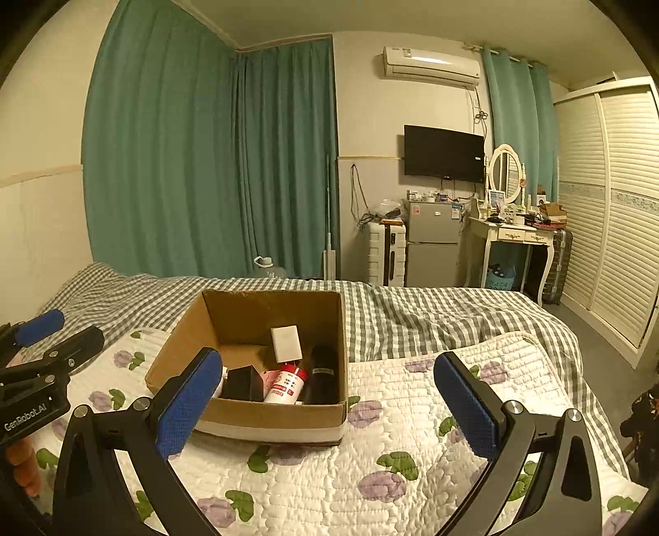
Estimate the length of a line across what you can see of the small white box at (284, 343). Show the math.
Physical size ≈ 4.0 cm
Edge pixels: (273, 346), (299, 341)
Size in the image = √((299 − 273)² + (346 − 341)²) = 26 px
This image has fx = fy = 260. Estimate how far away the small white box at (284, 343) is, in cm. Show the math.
Distance from the camera = focal length × physical size / size in the image = 260 × 4.0 / 26 = 40.0 cm
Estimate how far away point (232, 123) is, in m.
1.913
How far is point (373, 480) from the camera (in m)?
0.202
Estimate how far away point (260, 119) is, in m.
1.977
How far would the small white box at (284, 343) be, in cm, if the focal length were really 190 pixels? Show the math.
Distance from the camera = focal length × physical size / size in the image = 190 × 4.0 / 26 = 29.2 cm
